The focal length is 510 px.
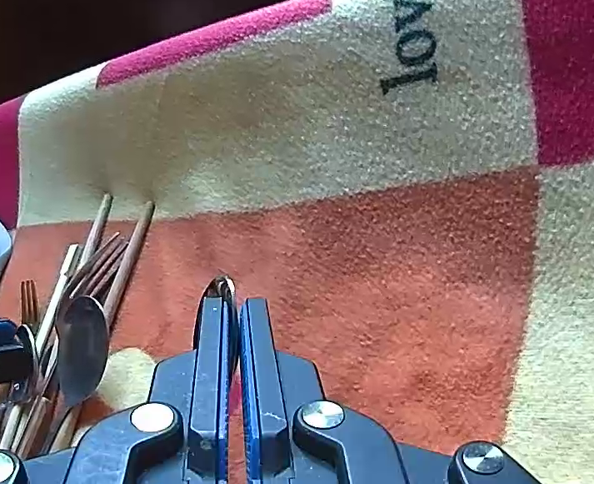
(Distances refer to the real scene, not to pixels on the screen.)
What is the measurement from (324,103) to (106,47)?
45.98 inches

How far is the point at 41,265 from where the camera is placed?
30.5 cm

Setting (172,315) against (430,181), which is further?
(172,315)

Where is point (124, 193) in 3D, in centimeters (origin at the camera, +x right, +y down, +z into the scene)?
(-10.2, -2.8, 29.3)

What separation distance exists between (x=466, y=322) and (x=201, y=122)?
0.163 metres

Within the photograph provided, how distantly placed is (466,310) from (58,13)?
1.205m

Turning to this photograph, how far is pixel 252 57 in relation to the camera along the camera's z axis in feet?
0.769

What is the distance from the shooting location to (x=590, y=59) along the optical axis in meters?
0.160

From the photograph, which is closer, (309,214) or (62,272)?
(309,214)

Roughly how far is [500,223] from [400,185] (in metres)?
0.044

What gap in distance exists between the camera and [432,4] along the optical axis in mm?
190

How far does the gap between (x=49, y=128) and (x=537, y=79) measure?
302mm

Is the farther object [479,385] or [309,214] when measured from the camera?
[309,214]

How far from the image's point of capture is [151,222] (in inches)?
10.81

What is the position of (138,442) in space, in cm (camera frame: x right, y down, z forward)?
(-2.4, 3.2, 7.5)

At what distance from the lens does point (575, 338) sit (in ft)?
0.494

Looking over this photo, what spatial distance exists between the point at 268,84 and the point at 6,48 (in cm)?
97.8

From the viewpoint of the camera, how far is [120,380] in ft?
0.740

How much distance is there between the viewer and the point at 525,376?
6.04 inches

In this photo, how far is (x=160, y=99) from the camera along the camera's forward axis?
267mm

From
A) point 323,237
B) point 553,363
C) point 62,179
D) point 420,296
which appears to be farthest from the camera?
point 62,179

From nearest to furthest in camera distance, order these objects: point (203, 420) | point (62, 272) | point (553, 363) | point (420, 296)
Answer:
point (203, 420), point (553, 363), point (420, 296), point (62, 272)

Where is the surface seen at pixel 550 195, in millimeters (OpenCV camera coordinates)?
(91, -14, 168)
